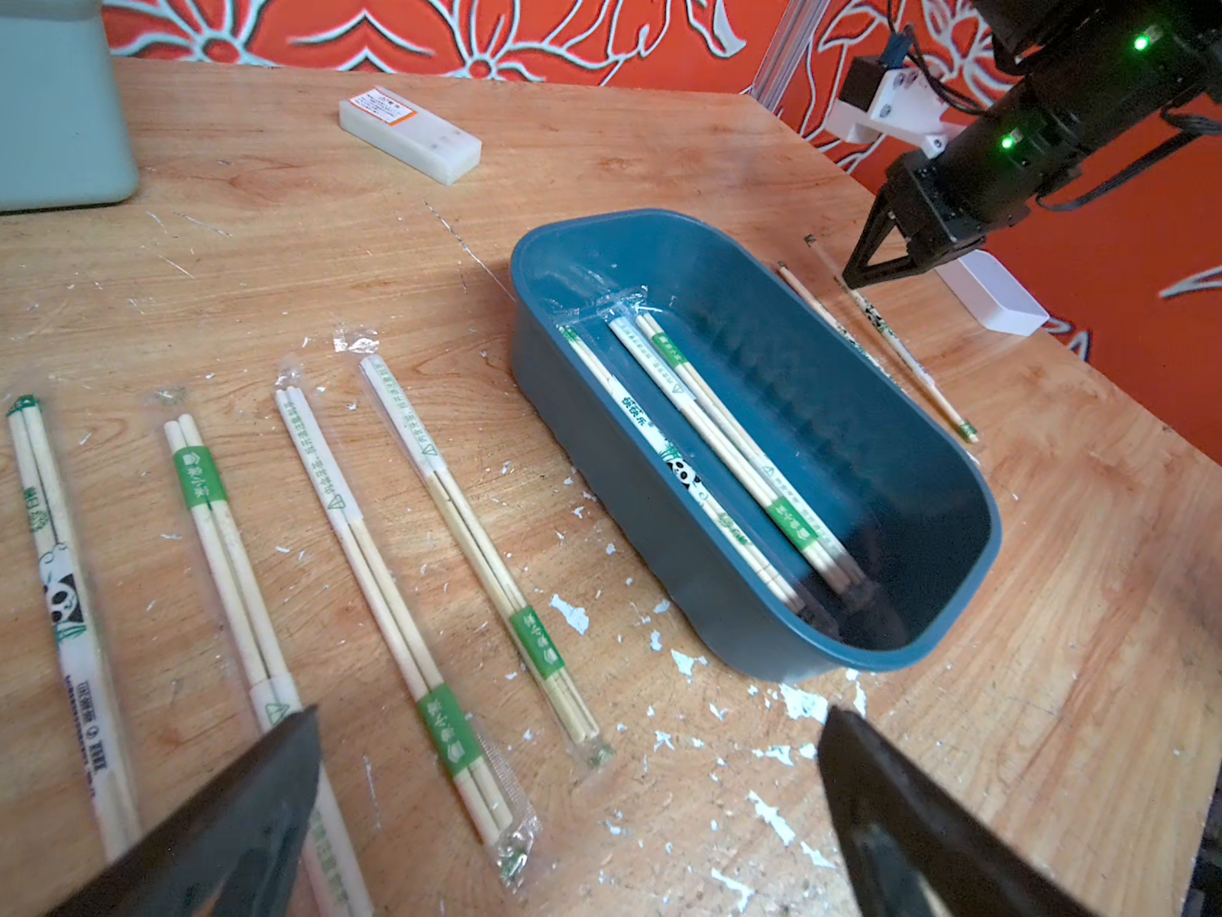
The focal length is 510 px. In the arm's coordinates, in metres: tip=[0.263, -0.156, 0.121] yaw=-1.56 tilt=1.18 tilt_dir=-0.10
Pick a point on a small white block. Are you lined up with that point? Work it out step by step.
Small white block: pixel (382, 119)
Where the gripper would land if lowered straight down: (486, 811)
Error right in the image ~ -0.120 m
Error up in the image ~ 0.395 m
Image right, in the arm's axes = (cos(yaw), sin(yaw)) = (cos(-1.56), sin(-1.56)) = (0.011, -1.000)
Image up, in the arm's axes = (-sin(yaw), cos(yaw)) = (1.000, 0.011)
Move = error right * image right + error up * image up = -0.120 * (0.011, -1.000) + 0.395 * (1.000, 0.011) = (0.394, 0.124) m
New position = tip + move = (0.263, -0.156) + (0.394, 0.124) = (0.657, -0.032) m
Length of the move = sqrt(0.394**2 + 0.124**2) = 0.413 m
Lined up (within 0.02 m)? 0.413 >= 0.02, so no
